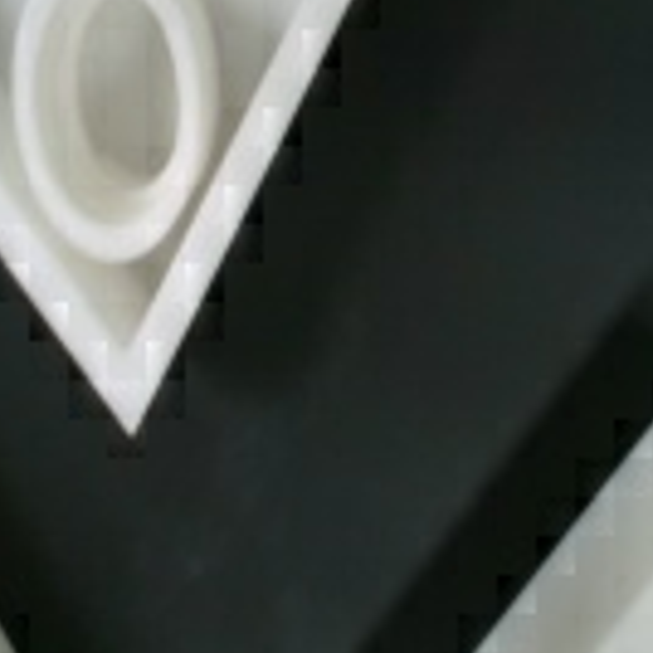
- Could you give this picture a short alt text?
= A blurry close-up of a pale, pointed-cornered part with a rounded ring in it, against a dark surface.
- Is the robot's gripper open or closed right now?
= Can't tell; no gripper is clearly visible
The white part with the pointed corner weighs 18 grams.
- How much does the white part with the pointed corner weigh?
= 18 grams
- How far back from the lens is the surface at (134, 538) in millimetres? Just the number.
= 187
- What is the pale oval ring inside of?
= The white V-shaped corner
